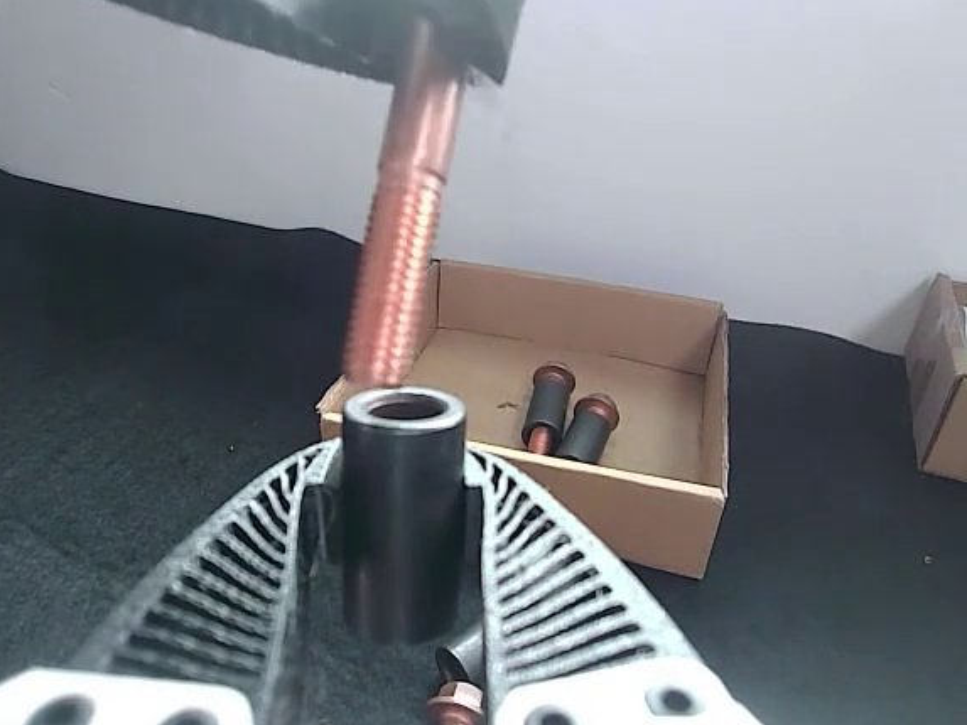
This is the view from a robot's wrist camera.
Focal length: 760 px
> Which way, left or right, should the cardboard box at pixel (935, 356) be pushed, as seen from the camera, to bring it to the middle of the picture? Return JSON.
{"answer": "left"}
> Should a person facing the camera turn left to look at the cardboard box at pixel (935, 356)? Return JSON.
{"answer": "yes"}
